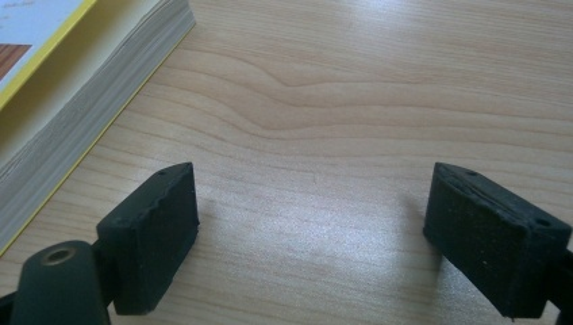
Looking at point (154, 229) and point (342, 83), the one further back is point (342, 83).
From where the picture was taken, point (242, 118) is about 12.5 centimeters away.
Point (560, 142) is at a depth of 11.7 centimeters.
